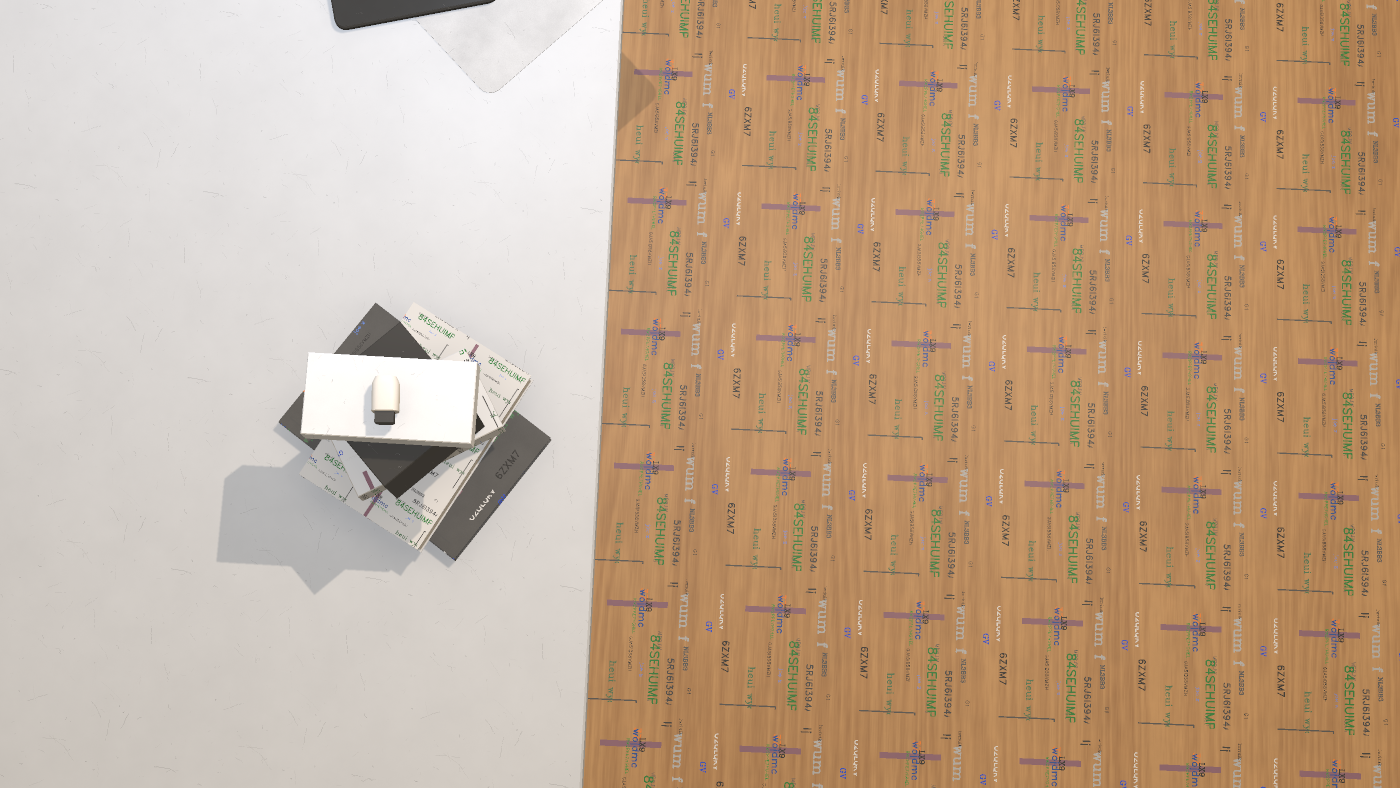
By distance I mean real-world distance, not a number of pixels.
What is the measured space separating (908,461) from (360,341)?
3.196ft

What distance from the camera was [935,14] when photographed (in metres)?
2.887

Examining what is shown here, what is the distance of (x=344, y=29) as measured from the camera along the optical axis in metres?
2.077

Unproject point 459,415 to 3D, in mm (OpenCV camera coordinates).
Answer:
(-203, 18, 1835)

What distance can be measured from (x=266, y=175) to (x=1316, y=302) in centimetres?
143.5

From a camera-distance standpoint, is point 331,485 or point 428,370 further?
point 331,485

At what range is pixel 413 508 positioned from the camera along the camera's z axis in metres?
1.963

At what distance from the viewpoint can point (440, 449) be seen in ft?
6.200

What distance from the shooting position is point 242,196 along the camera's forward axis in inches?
80.84

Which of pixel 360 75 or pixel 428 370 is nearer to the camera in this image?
pixel 428 370

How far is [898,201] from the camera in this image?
284.3 cm

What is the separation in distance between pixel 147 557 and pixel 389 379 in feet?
1.125

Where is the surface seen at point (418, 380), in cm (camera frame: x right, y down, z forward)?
(-23.9, -1.1, 184.0)

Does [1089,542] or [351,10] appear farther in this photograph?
[1089,542]

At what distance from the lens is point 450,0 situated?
2077mm

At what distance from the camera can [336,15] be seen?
6.806 ft

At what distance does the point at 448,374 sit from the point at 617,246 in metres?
1.012

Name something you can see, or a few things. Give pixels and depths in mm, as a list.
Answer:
- plug [385, 399]: 1817 mm
